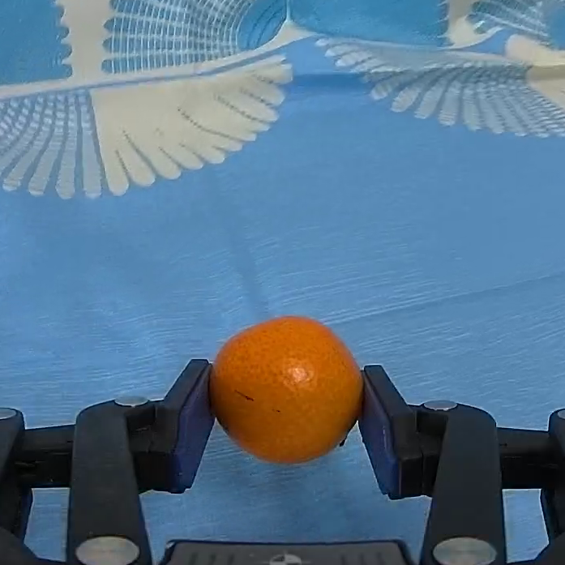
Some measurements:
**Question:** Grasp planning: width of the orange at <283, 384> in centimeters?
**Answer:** 3.1

